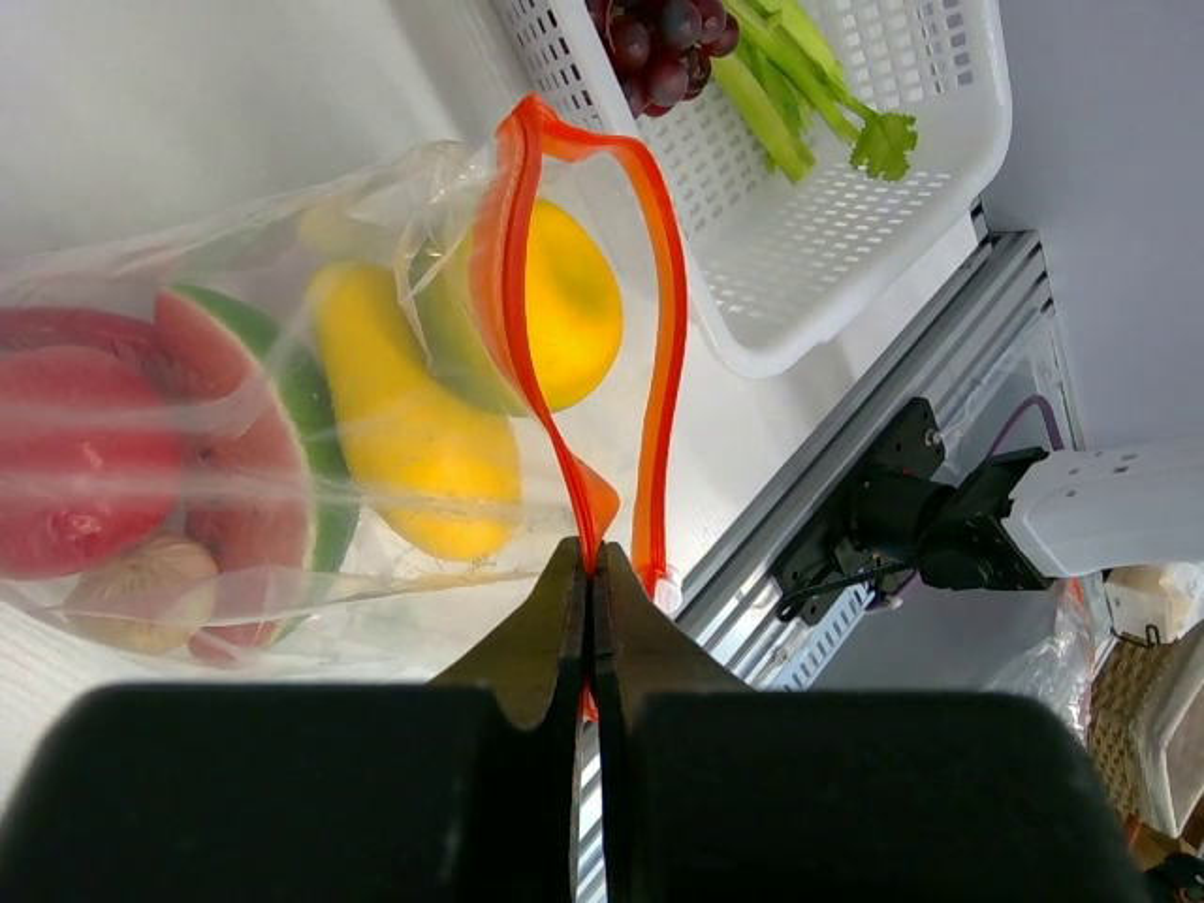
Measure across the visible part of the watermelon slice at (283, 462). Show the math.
Real span: about 5.2 cm
Endpoints: (195, 472), (341, 457)
Span in the image = sqrt((341 - 195)^2 + (472 - 457)^2) = 147 px
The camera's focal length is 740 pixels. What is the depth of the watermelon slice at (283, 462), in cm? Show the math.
Depth = focal length * real span / span in the image = 740 * 5.2 / 147 = 26.2 cm
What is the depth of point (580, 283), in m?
0.239
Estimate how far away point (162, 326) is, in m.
0.262
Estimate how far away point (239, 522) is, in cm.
27.2
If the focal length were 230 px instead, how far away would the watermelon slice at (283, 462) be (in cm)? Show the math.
Depth = focal length * real span / span in the image = 230 * 5.2 / 147 = 8.1 cm
